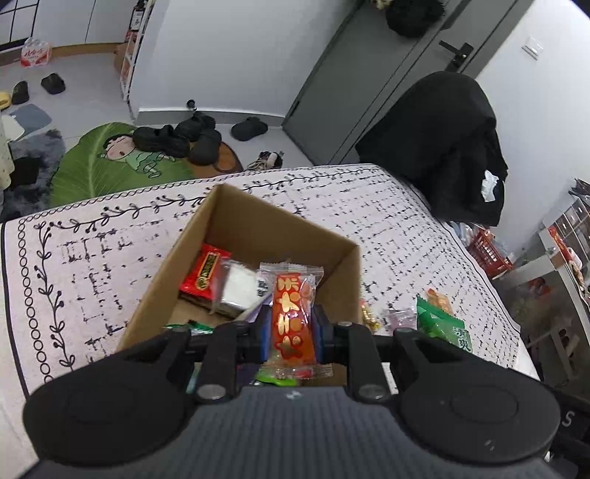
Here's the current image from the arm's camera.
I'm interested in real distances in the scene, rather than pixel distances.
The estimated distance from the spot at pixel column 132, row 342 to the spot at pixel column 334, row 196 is 41cm.
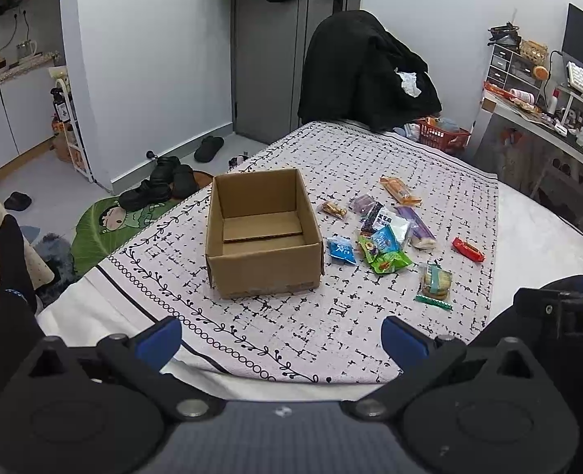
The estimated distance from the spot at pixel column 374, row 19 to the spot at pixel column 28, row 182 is 217cm.
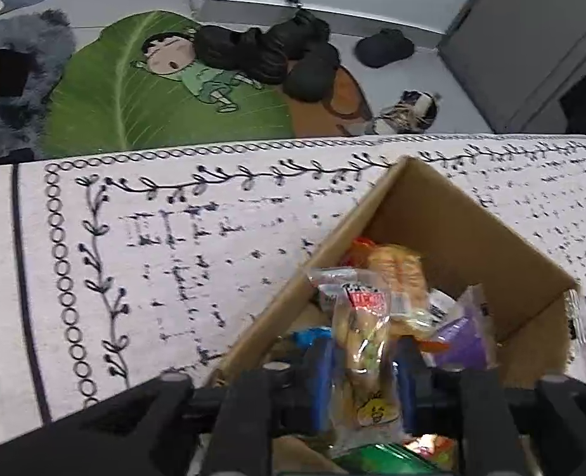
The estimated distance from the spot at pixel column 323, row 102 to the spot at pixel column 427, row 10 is 64cm.
